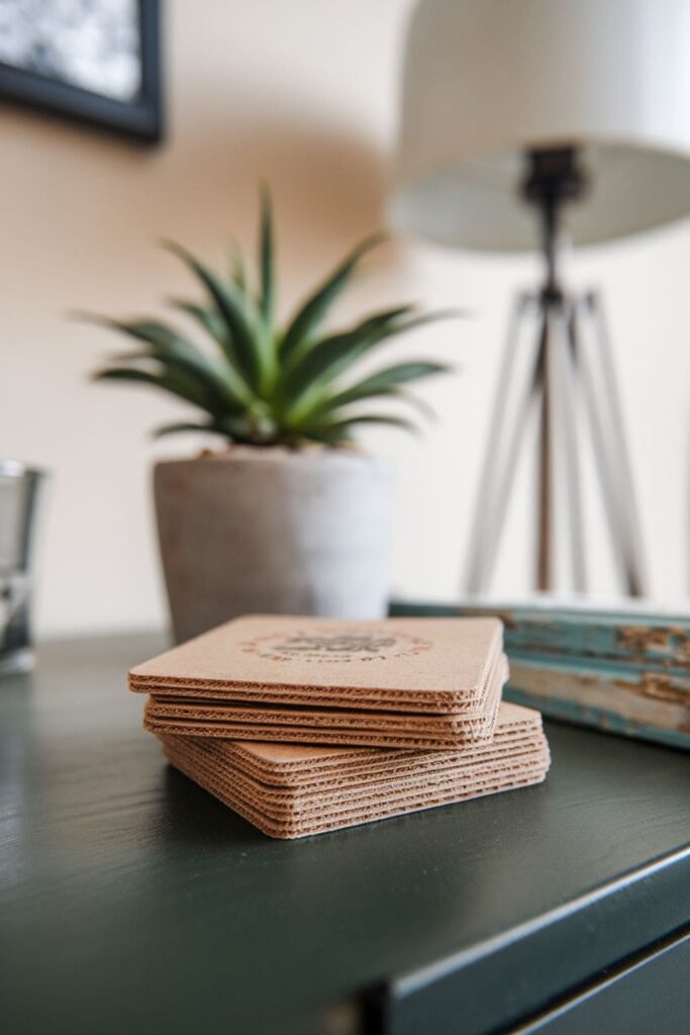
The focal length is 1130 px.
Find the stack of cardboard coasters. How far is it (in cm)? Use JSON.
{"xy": [340, 719], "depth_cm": 31.1}
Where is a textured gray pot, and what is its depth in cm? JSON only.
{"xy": [272, 535], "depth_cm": 47.6}
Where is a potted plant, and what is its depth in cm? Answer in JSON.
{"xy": [272, 447], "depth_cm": 52.0}
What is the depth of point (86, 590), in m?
0.713
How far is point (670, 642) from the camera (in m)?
0.381
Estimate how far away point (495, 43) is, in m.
0.670
